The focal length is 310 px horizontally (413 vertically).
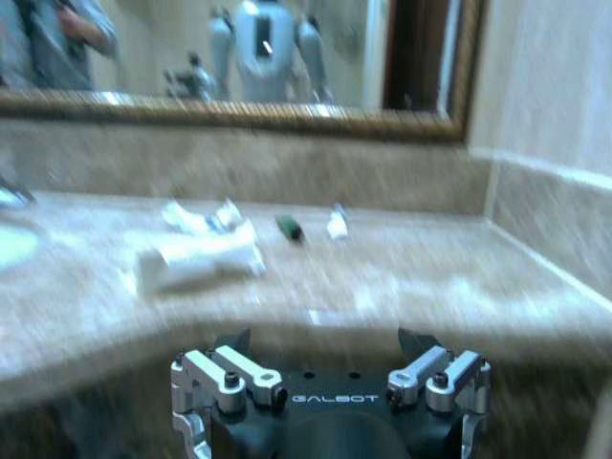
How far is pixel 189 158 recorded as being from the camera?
62.8 cm

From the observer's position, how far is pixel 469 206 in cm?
64.2

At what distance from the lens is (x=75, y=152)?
0.61 m
